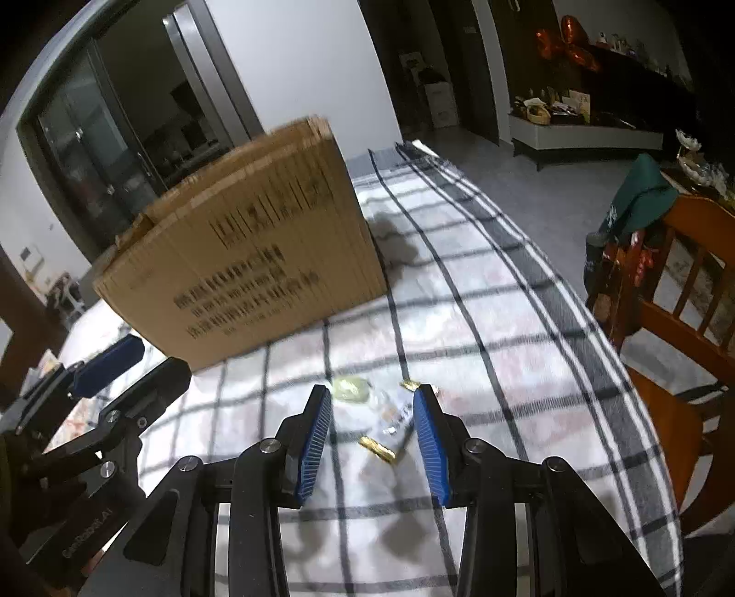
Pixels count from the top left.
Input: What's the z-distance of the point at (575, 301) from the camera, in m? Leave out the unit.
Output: 0.187
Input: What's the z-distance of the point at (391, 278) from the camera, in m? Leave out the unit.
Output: 0.267
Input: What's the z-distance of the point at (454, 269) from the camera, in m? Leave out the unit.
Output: 0.252
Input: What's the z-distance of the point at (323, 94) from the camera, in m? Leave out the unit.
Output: 0.948
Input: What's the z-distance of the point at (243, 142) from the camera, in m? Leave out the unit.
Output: 1.149
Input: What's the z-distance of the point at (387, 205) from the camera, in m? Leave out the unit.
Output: 0.362
